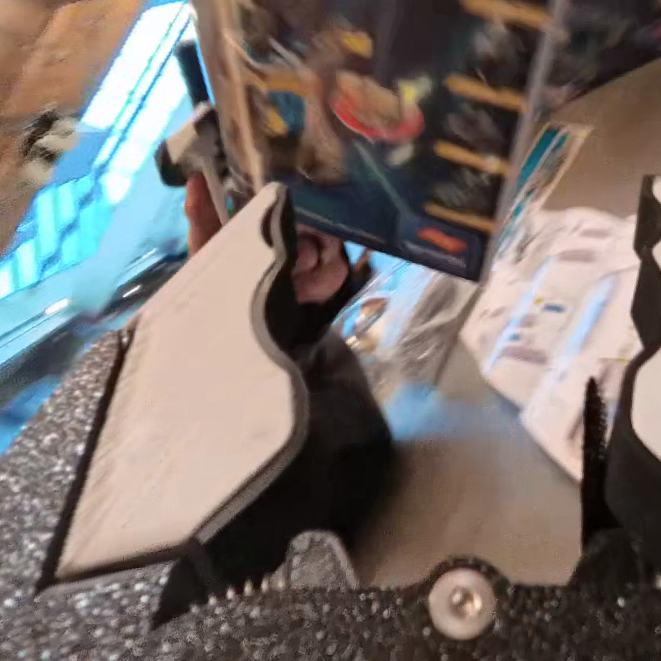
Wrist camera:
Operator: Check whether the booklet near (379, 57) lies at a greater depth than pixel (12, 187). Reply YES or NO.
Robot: NO
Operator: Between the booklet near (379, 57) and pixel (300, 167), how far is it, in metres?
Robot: about 0.064 metres
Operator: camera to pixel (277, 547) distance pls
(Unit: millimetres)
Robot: about 79 millimetres
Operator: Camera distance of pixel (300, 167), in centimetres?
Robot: about 23.9 centimetres
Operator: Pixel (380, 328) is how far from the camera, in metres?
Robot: about 0.671 metres
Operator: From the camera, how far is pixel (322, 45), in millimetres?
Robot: about 197 millimetres
